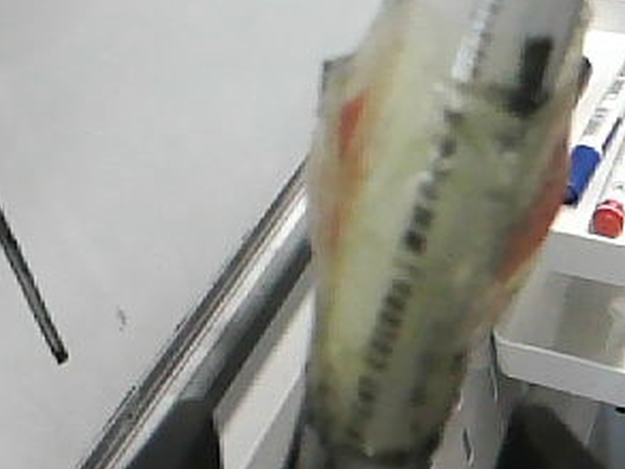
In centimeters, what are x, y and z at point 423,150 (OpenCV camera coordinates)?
(1.0, -0.7, 9.0)

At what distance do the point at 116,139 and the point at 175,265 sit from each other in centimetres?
4.2

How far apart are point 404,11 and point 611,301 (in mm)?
477

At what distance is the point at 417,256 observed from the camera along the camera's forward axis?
9.4 centimetres

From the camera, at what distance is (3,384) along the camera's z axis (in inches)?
8.64

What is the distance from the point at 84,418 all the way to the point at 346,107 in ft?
0.542

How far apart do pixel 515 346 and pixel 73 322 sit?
33.0 cm

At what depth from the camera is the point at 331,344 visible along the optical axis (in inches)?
4.04

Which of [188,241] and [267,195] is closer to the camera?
[188,241]

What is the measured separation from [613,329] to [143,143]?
1.148ft

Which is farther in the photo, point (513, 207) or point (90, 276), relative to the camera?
point (90, 276)

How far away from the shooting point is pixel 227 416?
31.2cm

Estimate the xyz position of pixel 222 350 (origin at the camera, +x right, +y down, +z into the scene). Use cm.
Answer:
(-2.4, 3.1, 28.8)

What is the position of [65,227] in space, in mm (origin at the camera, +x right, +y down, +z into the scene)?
(-53, -2, 228)

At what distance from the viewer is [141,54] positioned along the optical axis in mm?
241

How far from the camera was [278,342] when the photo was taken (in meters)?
0.332

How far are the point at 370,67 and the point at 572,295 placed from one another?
1.563ft

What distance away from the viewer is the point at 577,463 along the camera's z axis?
0.097 metres

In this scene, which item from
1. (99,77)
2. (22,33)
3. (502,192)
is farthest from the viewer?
(99,77)

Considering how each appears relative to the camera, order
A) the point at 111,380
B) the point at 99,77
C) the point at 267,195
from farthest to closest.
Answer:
the point at 267,195
the point at 111,380
the point at 99,77

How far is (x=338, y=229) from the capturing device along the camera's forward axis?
100mm

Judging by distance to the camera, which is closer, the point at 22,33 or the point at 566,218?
the point at 22,33

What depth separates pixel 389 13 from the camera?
9.7 cm
